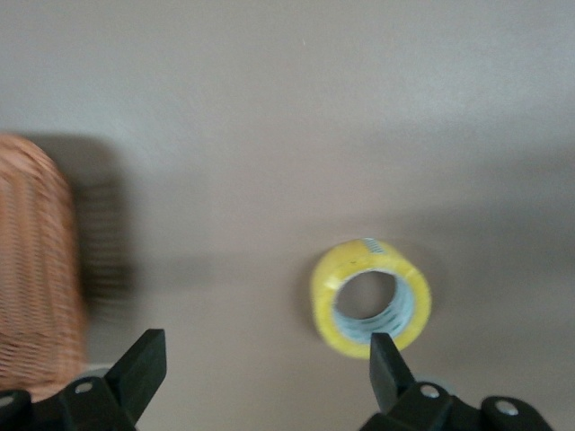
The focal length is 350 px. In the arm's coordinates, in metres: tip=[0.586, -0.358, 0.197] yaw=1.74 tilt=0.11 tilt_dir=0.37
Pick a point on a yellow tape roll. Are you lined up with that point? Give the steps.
Yellow tape roll: pixel (354, 258)
Going straight down, the gripper lands at: (275, 240)
Gap right in the picture ≈ 0.074 m
Gap up in the picture ≈ -0.008 m
Picture right, in the arm's axes = (cos(yaw), sin(yaw)) = (cos(1.74), sin(1.74)) = (-0.168, 0.986)
Picture up, in the arm's axes = (-sin(yaw), cos(yaw)) = (-0.986, -0.168)
Move = gap right · picture right + gap up · picture up = 0.074 · (-0.168, 0.986) + (-0.008) · (-0.986, -0.168) = (-0.005, 0.074) m
New position = tip + move = (0.586, -0.358) + (-0.005, 0.074) = (0.581, -0.284) m
Distance to move = √((-0.005)² + 0.074²) = 0.074 m
Lined up (within 0.02 m)? 0.074 ≥ 0.02, so no
